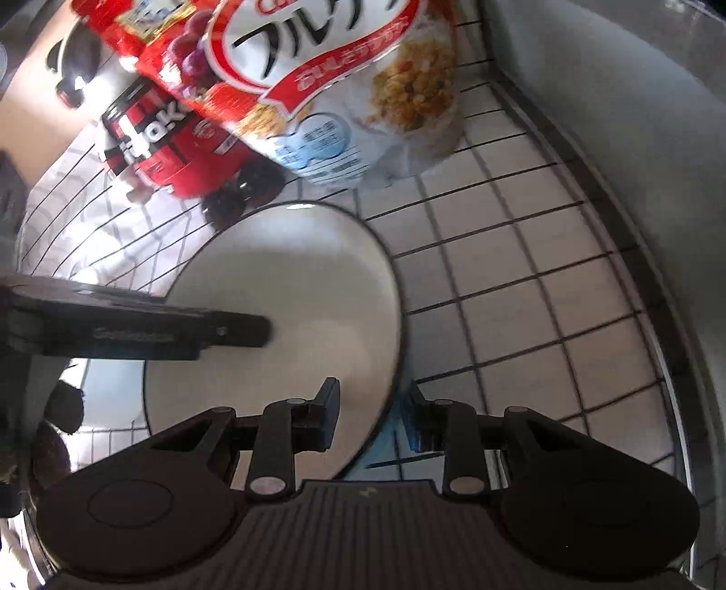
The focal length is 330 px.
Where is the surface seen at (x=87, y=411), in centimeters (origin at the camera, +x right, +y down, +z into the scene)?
(-20.9, 7.9, 17.9)

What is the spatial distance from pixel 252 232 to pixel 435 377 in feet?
0.385

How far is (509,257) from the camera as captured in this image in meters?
0.182

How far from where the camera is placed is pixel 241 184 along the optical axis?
0.892 ft

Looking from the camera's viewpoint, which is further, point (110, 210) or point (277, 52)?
point (110, 210)

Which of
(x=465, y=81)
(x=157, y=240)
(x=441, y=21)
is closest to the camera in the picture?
(x=441, y=21)

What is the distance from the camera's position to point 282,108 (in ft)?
0.568

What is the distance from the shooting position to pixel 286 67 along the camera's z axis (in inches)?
6.08

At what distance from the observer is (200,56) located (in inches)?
5.41

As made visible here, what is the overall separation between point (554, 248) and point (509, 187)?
0.054 m

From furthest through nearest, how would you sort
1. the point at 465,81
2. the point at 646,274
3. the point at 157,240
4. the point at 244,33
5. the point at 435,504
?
1. the point at 157,240
2. the point at 465,81
3. the point at 244,33
4. the point at 646,274
5. the point at 435,504

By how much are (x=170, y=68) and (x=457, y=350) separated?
0.235 metres

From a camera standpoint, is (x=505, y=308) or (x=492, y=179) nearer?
(x=505, y=308)

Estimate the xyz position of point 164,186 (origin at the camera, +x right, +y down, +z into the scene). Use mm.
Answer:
(-164, -97, 225)

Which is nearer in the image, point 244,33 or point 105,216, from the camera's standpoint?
point 244,33

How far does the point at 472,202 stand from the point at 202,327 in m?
0.176

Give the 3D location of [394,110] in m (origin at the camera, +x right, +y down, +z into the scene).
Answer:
(0.017, -0.121, 0.184)

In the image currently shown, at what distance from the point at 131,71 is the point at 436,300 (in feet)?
0.815

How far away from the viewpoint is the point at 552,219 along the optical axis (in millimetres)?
181

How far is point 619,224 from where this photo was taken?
128 mm

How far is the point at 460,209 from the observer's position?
0.207 meters

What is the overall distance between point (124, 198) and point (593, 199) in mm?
340

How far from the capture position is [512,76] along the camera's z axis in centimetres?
19.0
